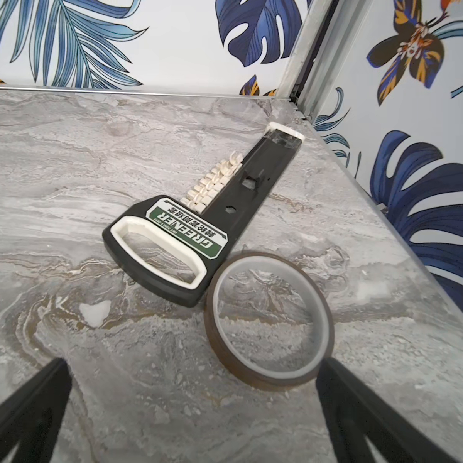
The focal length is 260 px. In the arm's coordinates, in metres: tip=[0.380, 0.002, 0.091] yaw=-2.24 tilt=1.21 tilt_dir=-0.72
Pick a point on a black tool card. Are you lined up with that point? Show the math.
Black tool card: at (171, 240)
Going straight down, the gripper lands at: (182, 416)
Offset right in the picture ≈ -0.016 m
Offset up in the picture ≈ 0.109 m
Picture right, in the arm's axes = (cos(yaw), sin(yaw)) = (cos(-2.24), sin(-2.24)) = (-0.620, -0.784)
Picture up, in the arm's axes = (-sin(yaw), cos(yaw)) = (0.784, -0.620)
Move = offset right * picture right + offset up * picture up = -0.016 * (-0.620, -0.784) + 0.109 * (0.784, -0.620) = (0.095, -0.055) m
Goal = tip + move = (0.380, 0.002) + (0.095, -0.055) = (0.475, -0.053) m
Length of the move = sqrt(0.095^2 + (-0.055)^2) = 0.110 m
Lined up (within 0.02 m)? 0.110 >= 0.02, so no
